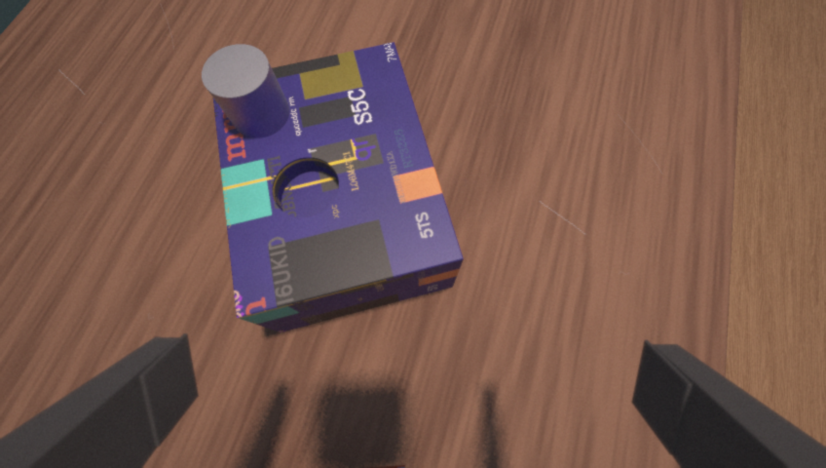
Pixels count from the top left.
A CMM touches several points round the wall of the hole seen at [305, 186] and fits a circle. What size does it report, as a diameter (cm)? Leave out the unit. 3.5
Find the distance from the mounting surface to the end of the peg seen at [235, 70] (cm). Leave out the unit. 3.4
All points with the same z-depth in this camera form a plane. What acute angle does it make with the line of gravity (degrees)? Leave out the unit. 70
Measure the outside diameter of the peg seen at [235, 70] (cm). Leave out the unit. 3.3
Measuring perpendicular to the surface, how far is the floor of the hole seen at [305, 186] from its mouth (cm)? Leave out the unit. 1.6
